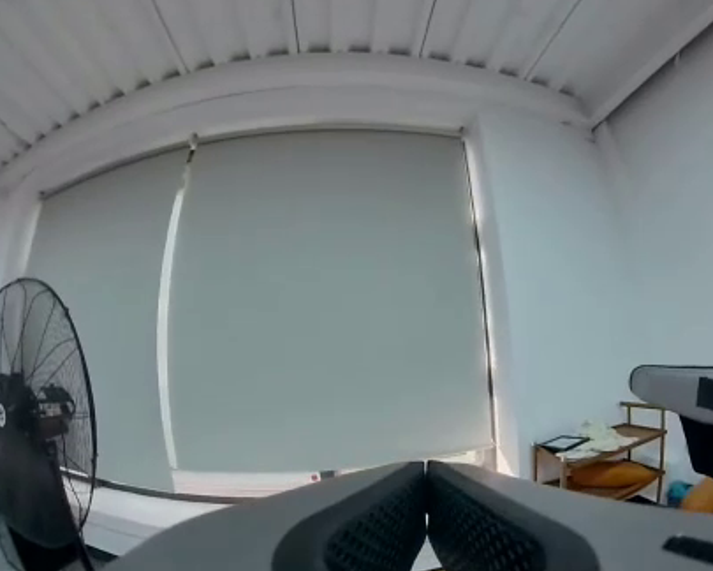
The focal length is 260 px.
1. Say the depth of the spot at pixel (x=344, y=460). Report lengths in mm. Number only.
1256
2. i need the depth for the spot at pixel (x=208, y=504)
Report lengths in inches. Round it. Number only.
51
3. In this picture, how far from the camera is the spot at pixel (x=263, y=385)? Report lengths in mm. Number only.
1380
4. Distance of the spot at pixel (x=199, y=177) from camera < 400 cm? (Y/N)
Y.
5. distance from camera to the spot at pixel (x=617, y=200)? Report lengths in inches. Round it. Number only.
54
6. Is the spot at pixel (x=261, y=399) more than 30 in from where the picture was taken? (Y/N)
Y.
